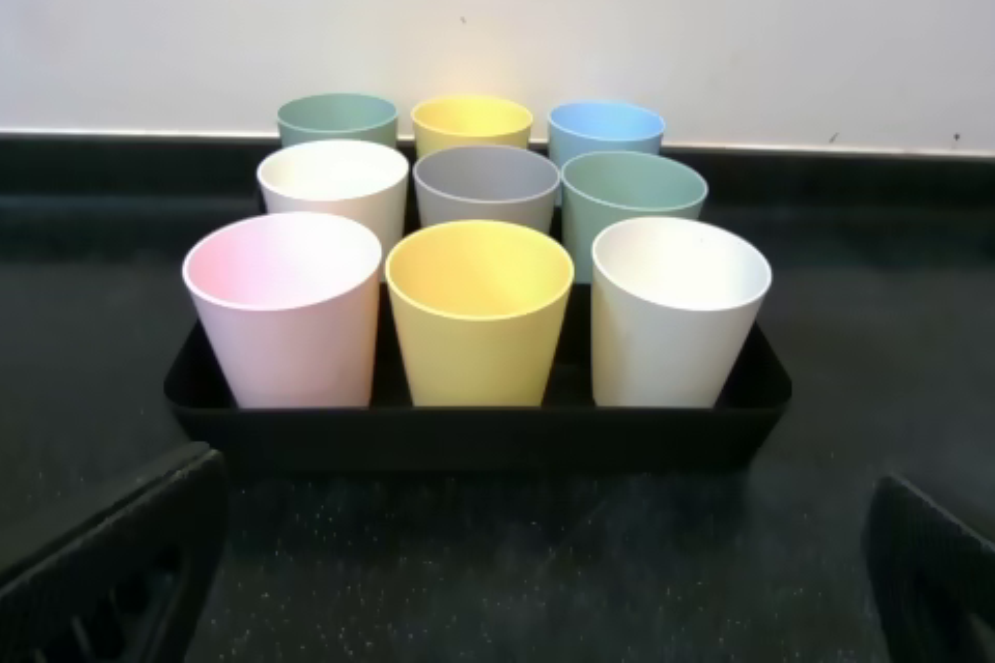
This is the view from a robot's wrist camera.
If the image is cropped to the columns between its left edge and the white cup at x=680, y=286's center, is the yellow cup at x=477, y=272's center inside the crop?
(1) no
(2) yes

(2)

Suppose the image is mirrored so that its top and bottom trade places. Is the white cup at x=680, y=286 then on the left or right side?
(1) left
(2) right

(2)

For a person standing where the camera is and facing the same way, which hand, left or right, is nearer to the pink cup at x=280, y=272?
(1) right
(2) left

(2)

Seen from the camera, in which direction would pushing the yellow cup at x=477, y=272 sideways first bring it nearer to the pink cup at x=280, y=272: right or left?
(1) left
(2) right

(1)

